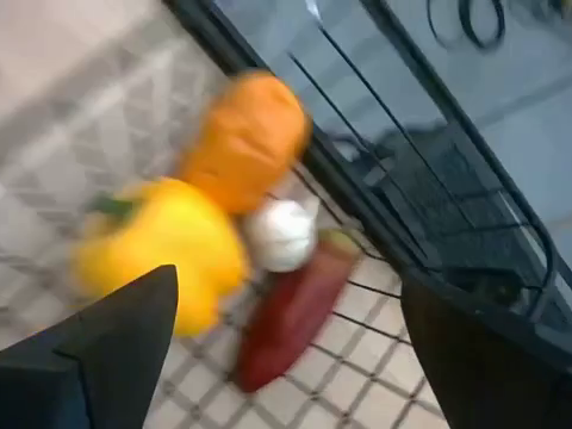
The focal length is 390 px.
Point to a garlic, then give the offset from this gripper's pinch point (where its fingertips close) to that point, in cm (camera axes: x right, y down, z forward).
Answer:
(280, 232), offset (-0.7, -0.8, 11.7)

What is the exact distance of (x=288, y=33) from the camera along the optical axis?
28.4 centimetres

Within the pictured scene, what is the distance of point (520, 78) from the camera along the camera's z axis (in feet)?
6.149

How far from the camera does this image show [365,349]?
1.002 feet

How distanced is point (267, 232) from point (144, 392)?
150 millimetres

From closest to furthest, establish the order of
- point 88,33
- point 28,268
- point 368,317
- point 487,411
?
point 487,411
point 28,268
point 88,33
point 368,317

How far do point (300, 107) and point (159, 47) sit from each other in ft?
0.363

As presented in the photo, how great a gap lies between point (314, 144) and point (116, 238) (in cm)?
15.6

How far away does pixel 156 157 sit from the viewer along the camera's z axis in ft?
0.805

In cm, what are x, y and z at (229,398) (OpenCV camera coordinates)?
(-3.8, 12.3, 25.3)

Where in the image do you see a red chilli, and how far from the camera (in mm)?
[291, 316], 244 mm

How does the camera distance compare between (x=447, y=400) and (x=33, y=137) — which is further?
(x=33, y=137)

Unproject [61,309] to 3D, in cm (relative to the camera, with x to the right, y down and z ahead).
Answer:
(-13.0, 5.5, 21.3)

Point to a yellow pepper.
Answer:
[161,249]

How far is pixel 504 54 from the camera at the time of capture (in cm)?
183.9

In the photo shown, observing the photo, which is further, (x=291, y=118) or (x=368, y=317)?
(x=368, y=317)

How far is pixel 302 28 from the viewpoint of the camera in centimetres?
28.8

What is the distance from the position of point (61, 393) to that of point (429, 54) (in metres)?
1.812

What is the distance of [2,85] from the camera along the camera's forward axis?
0.684 feet

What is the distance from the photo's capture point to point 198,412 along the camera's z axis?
24.3 cm
